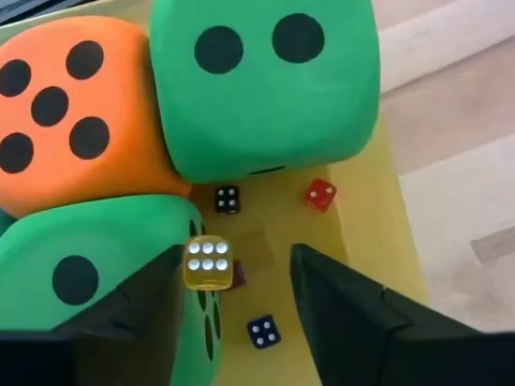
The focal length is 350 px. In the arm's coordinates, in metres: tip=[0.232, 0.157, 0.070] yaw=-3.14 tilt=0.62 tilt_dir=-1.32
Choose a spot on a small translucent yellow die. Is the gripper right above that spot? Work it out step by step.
Small translucent yellow die: at (210, 264)
Where the gripper would land: (241, 256)
Error right in the picture ≈ -0.007 m
Error up in the picture ≈ -0.003 m
Picture right, in the arm's axes = (cos(yaw), sin(yaw)) = (cos(-3.14), sin(-3.14)) = (-1.000, -0.002)
Picture up, in the arm's axes = (-sin(yaw), cos(yaw)) = (0.002, -1.000)
Move = error right * picture right + error up * picture up = -0.007 * (-1.000, -0.002) + (-0.003) * (0.002, -1.000) = (0.007, 0.003) m
New position = tip + move = (0.232, 0.157) + (0.007, 0.003) = (0.239, 0.160) m
Length of the move = sqrt(0.007^2 + 0.003^2) = 0.008 m
Lined up (within 0.02 m)? 0.008 < 0.02, so yes
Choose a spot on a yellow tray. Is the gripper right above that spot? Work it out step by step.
Yellow tray: at (378, 232)
Where the gripper would land: (241, 256)
Error right in the picture ≈ 0.066 m
Error up in the picture ≈ 0.018 m
Picture right, in the arm's axes = (cos(yaw), sin(yaw)) = (cos(-3.14), sin(-3.14)) = (-1.000, -0.002)
Picture up, in the arm's axes = (-sin(yaw), cos(yaw)) = (0.002, -1.000)
Move = error right * picture right + error up * picture up = 0.066 * (-1.000, -0.002) + 0.018 * (0.002, -1.000) = (-0.066, -0.018) m
New position = tip + move = (0.232, 0.157) + (-0.066, -0.018) = (0.166, 0.139) m
Length of the move = sqrt((-0.066)^2 + (-0.018)^2) = 0.068 m
Lined up (within 0.02 m)? 0.068 >= 0.02, so no
